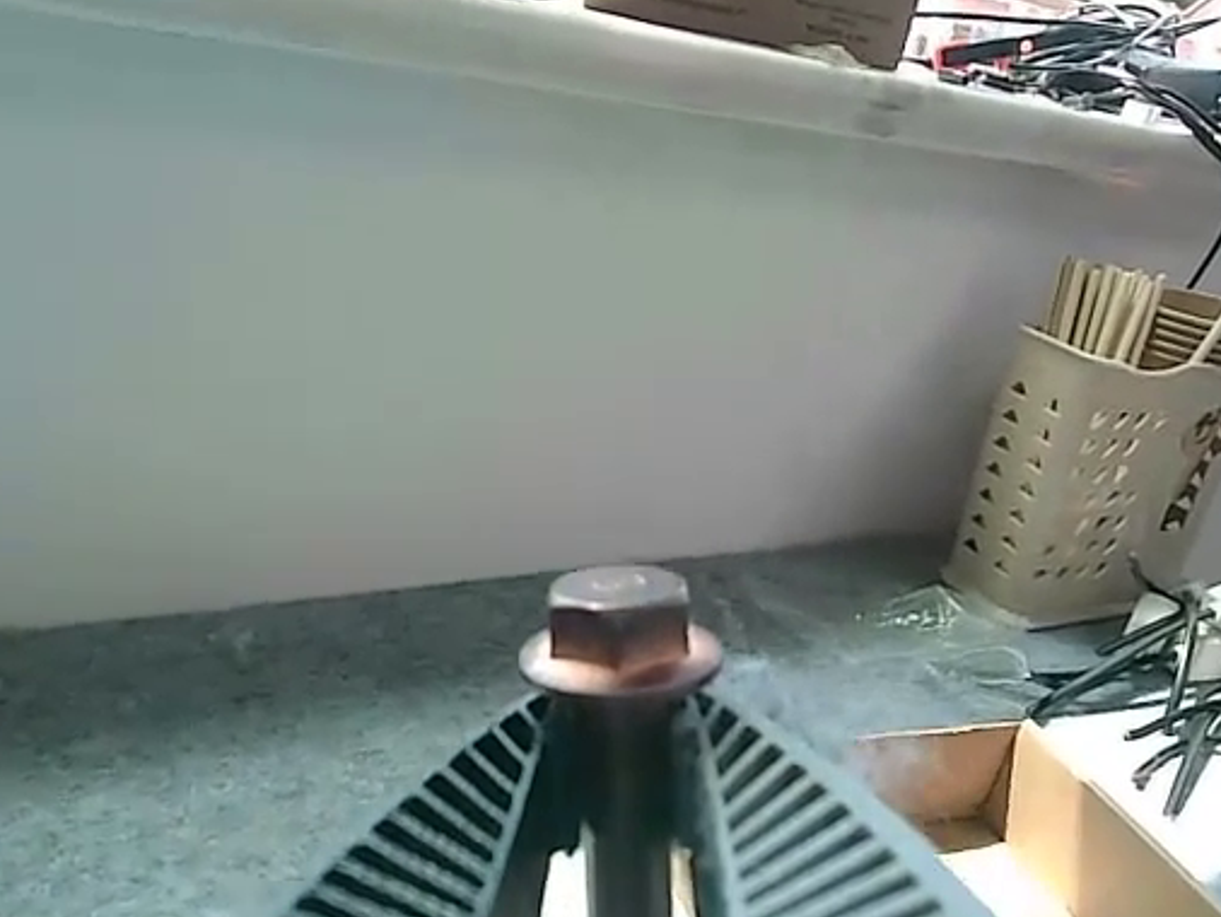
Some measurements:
the beige holder_width: 14.6 cm
foreground pick, the beige holder vs the cardboard box at pixel (780, 1): The cardboard box
